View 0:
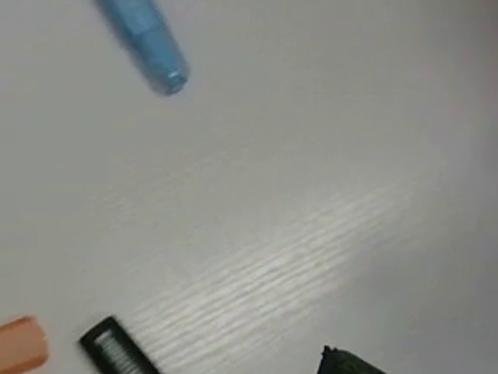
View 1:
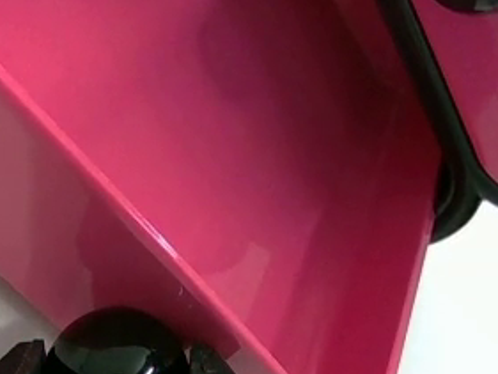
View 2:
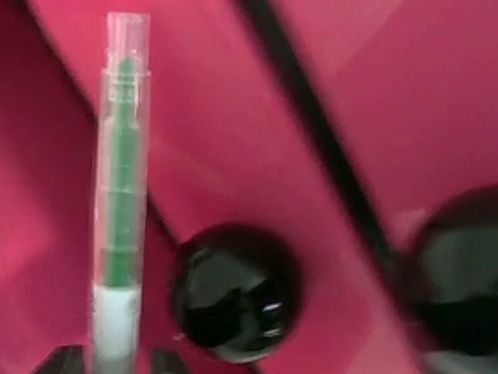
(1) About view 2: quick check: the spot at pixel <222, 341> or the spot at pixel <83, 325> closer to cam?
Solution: The spot at pixel <222, 341>
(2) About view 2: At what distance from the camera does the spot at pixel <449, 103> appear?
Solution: 11.3 centimetres
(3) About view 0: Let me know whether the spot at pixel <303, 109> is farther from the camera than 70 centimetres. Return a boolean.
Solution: False
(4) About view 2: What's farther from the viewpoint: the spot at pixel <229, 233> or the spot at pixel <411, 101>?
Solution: The spot at pixel <229, 233>
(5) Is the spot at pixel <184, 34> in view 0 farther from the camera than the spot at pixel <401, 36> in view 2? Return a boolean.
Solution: True
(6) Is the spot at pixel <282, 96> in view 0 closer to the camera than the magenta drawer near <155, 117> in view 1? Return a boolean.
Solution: False
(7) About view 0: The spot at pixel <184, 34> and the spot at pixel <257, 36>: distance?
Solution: 4.4 centimetres
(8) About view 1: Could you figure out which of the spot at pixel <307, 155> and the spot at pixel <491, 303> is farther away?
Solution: The spot at pixel <491, 303>
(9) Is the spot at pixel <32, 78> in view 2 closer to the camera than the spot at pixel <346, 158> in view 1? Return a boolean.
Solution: True
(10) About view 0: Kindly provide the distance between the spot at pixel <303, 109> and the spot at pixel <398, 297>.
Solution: 12.2 centimetres
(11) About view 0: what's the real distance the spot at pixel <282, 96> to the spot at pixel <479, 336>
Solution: 17.9 centimetres
